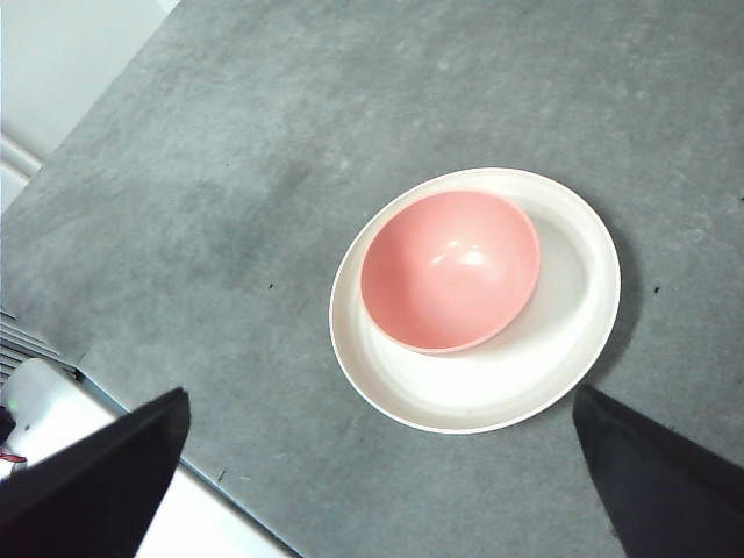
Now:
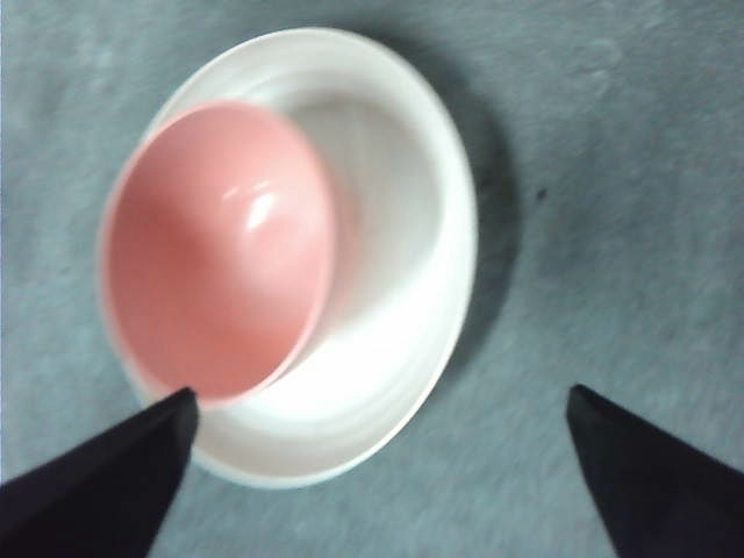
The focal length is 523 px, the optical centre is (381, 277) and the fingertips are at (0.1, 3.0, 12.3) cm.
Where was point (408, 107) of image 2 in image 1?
[572, 223]
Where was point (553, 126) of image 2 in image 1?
[667, 252]
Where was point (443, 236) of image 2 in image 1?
[588, 299]
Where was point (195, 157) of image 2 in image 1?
[432, 220]
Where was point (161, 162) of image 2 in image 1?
[410, 217]
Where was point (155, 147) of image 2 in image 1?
[412, 207]
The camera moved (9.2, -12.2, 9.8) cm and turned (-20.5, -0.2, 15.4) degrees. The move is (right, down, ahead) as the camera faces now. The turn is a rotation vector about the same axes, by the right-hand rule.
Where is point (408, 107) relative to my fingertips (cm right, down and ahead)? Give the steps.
Same point in image 1: (572, 223)
Lens distortion: small
Corrected for the turn = (572, 223) rotated by (20.5, 0.2, -15.4) degrees = (548, -39)
Disparity in y = -39 - 107 = -146 px
Pixels from centre = -39 - 277 = -316 px
Depth = (focal length * move down - pixels from centre * move ahead) / disparity = (523 * (-12.2) - (-316) * 9.8) / (-146) = (-6380.6 - (-3096.8)) / (-146) = -3283.8 / (-146) = 22.5 cm
Right of the camera = (x - centre x) * depth / focal length = (408 - 381) * 22.5 / 523 = 1.2 cm
Down from the camera = (y - centre y) * depth / focal length = (107 - 277) * 22.5 / 523 = -7.3 cm
From the fingertips = (right, down, depth) - fingertips = (1.2, -7.3, 22.5) - (0.1, 3.0, 12.3) = (1.1, -10.3, 10.2) cm
Between the fingers? no
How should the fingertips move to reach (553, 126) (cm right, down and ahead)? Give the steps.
Same point in image 1: (667, 252)
Lens distortion: small
Corrected for the turn = (667, 252) rotated by (20.5, 0.2, -15.4) degrees = (657, -34)
Disparity in y = -34 - 126 = -160 px
Pixels from centre = -34 - 277 = -311 px
Depth = (focal length * move down - pixels from centre * move ahead) / disparity = (523 * (-12.2) - (-311) * 9.8) / (-160) = (-6380.6 - (-3047.8)) / (-160) = -3332.8 / (-160) = 20.8 cm
Right of the camera = (x - centre x) * depth / focal length = (553 - 381) * 20.8 / 523 = 6.8 cm
Down from the camera = (y - centre y) * depth / focal length = (126 - 277) * 20.8 / 523 = -6.0 cm
From the fingertips = (right, down, depth) - fingertips = (6.8, -6.0, 20.8) - (0.1, 3.0, 12.3) = (6.7, -9.0, 8.5) cm
Between the fingers? no
